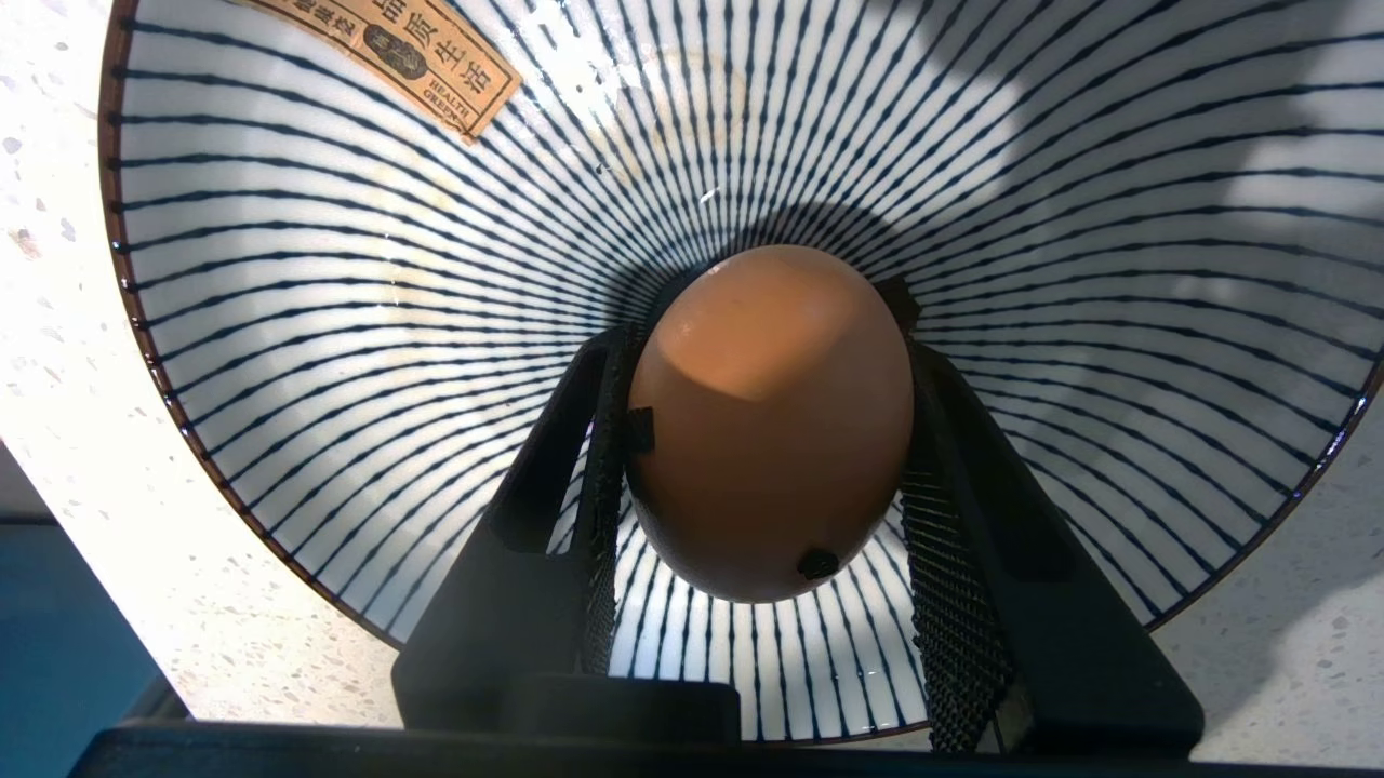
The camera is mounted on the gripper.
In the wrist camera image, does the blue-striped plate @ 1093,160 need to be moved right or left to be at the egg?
left
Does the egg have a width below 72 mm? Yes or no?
yes
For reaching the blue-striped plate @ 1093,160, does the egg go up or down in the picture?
up
